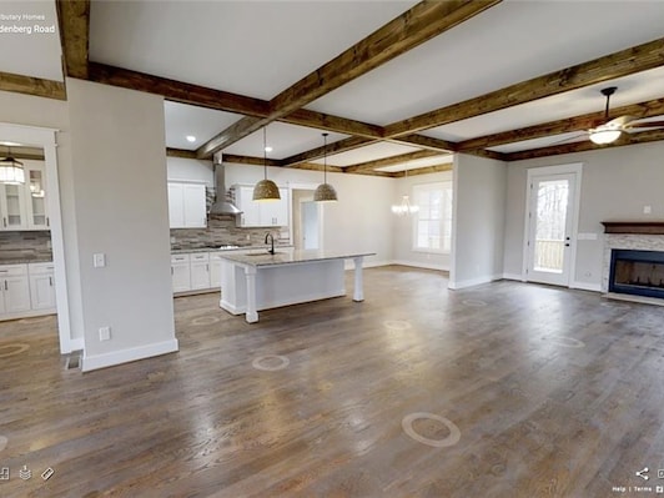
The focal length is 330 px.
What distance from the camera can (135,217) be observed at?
318cm

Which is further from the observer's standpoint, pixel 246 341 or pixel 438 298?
pixel 438 298

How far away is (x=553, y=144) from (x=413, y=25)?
5711 mm

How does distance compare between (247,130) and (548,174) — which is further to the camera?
(548,174)

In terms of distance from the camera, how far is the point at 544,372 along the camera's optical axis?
3256mm

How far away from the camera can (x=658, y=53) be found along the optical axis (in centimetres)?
298

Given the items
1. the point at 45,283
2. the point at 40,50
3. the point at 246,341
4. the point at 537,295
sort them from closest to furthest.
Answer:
1. the point at 40,50
2. the point at 246,341
3. the point at 45,283
4. the point at 537,295

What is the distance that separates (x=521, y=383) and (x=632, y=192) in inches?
209

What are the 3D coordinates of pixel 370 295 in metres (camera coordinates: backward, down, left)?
(-6.27, 0.86, -0.68)

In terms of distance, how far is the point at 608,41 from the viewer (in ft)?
9.77

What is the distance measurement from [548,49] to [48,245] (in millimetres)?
7097

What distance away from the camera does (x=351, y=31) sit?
257 centimetres

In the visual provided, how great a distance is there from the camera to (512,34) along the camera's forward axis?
2750mm

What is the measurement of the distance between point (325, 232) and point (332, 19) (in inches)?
252

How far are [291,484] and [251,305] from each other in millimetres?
2984

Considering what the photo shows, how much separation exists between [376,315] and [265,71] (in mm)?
3514

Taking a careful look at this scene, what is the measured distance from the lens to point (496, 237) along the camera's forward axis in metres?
7.83

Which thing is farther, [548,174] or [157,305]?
[548,174]

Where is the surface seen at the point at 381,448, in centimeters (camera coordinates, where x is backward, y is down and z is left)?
(-213, 127, -30)

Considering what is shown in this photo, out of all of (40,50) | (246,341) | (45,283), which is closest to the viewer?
(40,50)

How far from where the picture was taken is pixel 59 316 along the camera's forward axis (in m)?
3.41

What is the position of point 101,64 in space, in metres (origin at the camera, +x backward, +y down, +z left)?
(-2.89, -1.69, 2.12)

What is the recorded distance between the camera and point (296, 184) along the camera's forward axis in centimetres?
804
